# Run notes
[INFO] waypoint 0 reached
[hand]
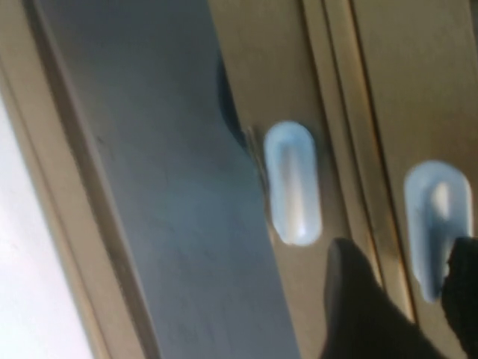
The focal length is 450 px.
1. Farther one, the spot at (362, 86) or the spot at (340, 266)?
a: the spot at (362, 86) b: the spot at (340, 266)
a
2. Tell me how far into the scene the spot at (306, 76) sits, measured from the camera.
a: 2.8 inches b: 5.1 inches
b
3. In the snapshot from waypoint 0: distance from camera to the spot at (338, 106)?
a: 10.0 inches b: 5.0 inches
b
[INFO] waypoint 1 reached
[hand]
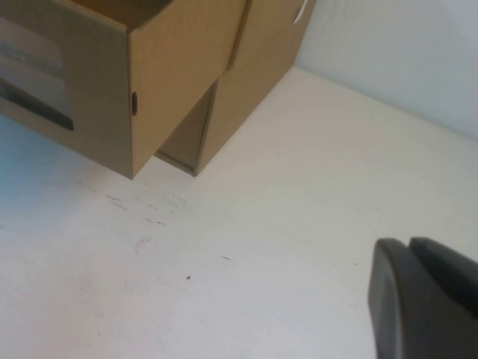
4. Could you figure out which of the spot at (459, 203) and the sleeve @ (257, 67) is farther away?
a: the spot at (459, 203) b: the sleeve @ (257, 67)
a
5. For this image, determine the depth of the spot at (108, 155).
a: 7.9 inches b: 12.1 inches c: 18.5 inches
b
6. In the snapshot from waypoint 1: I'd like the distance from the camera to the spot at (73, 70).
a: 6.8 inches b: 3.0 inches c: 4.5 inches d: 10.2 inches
d
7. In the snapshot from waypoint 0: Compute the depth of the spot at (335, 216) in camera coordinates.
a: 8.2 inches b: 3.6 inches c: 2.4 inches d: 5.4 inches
d
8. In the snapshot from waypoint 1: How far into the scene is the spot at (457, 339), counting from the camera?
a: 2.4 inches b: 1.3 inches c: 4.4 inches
a
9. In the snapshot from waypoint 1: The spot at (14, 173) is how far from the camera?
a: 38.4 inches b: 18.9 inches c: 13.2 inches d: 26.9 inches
b
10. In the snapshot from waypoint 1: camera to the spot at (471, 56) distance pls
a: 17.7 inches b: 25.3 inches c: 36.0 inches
b
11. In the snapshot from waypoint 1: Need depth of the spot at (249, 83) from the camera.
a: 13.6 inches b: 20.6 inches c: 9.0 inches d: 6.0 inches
b
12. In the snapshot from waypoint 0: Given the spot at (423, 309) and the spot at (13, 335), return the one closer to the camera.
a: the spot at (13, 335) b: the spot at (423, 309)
b
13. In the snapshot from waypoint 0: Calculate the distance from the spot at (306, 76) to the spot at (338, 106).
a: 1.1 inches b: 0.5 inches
b
